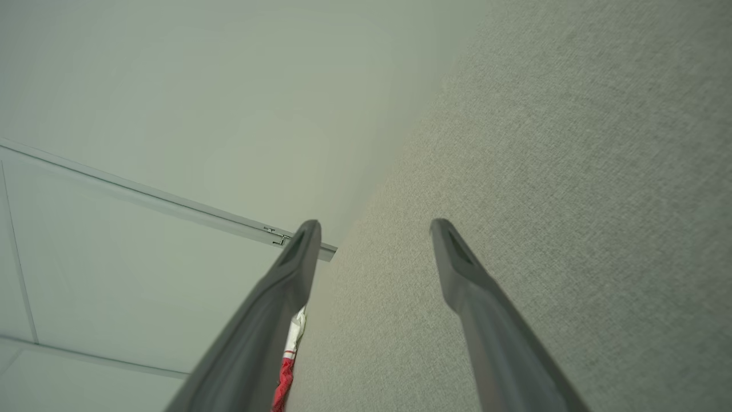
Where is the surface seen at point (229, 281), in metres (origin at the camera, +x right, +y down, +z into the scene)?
(-0.467, 0.261, 0.964)

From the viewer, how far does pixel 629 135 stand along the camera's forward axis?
14.4 cm

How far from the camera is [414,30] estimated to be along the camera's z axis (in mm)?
631

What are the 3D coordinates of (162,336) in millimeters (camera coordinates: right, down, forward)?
(-787, 505, 1067)

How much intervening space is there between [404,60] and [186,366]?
1418mm

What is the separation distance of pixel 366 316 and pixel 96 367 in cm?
136.8

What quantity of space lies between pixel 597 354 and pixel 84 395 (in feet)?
5.12

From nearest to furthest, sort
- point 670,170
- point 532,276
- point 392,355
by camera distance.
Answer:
point 670,170, point 532,276, point 392,355

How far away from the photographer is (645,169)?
13.3 cm

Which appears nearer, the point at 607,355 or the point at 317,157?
the point at 607,355

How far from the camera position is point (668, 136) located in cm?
12.8

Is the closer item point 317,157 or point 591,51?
point 591,51

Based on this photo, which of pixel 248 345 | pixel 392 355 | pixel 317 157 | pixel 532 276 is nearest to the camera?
pixel 248 345

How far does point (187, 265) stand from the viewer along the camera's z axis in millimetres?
901

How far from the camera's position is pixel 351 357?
0.32 metres

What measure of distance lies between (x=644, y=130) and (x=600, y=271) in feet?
0.25

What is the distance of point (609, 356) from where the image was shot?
12.7 cm

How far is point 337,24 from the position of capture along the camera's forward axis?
0.61m

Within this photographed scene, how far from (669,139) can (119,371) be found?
5.326ft

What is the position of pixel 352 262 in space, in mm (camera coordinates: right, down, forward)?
(-20, 83, 416)

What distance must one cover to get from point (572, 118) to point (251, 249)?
90.0 centimetres

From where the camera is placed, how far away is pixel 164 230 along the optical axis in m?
0.82
